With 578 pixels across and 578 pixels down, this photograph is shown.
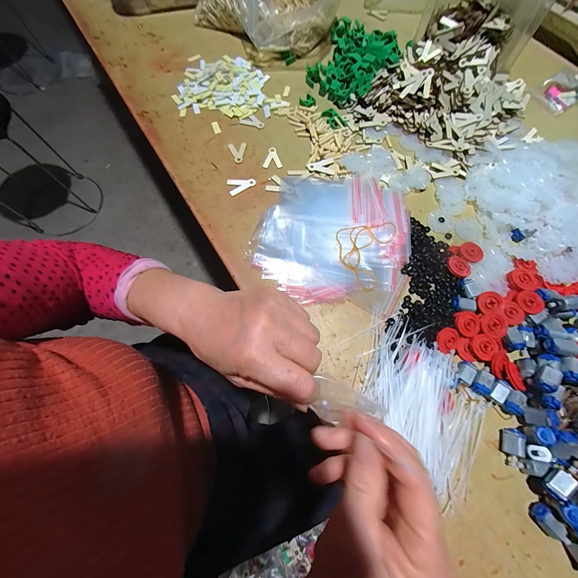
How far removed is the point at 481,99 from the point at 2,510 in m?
0.719

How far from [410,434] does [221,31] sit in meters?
0.786

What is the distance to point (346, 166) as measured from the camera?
0.420 metres

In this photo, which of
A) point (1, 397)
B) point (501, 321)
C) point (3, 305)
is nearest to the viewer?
point (1, 397)

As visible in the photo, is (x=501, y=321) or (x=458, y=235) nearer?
(x=501, y=321)

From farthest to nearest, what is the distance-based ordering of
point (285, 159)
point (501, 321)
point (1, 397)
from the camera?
point (285, 159) > point (501, 321) > point (1, 397)

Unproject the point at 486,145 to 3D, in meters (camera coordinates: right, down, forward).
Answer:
(0.323, -0.234, 0.412)

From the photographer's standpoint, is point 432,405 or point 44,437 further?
point 432,405

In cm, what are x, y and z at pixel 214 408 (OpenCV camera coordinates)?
(-11.6, 18.5, 39.0)

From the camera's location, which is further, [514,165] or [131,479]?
[514,165]

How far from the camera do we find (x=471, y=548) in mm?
258

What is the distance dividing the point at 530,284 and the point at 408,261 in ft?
0.526

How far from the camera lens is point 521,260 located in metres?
0.355

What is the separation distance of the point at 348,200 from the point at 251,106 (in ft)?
0.848

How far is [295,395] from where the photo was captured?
0.578 feet

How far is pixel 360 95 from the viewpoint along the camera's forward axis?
1.484ft

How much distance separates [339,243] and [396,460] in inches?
10.95

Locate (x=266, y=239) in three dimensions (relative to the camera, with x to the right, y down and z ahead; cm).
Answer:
(-3.4, -7.3, 37.2)

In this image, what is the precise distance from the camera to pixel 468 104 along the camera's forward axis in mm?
439

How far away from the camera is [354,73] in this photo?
0.470 meters

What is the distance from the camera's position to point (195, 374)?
40.1 cm

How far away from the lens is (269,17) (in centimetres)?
46.2

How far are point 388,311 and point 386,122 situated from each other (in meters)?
0.333
